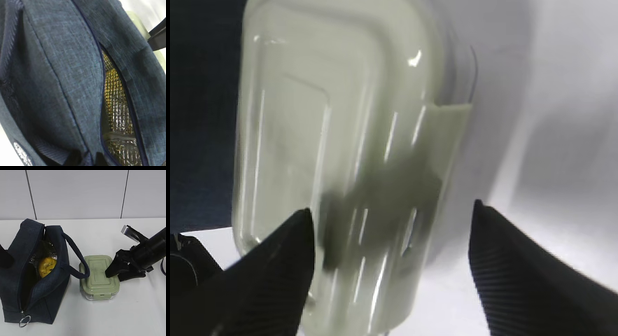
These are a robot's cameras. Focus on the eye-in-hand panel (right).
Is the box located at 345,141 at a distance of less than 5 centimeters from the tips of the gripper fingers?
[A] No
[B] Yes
[B]
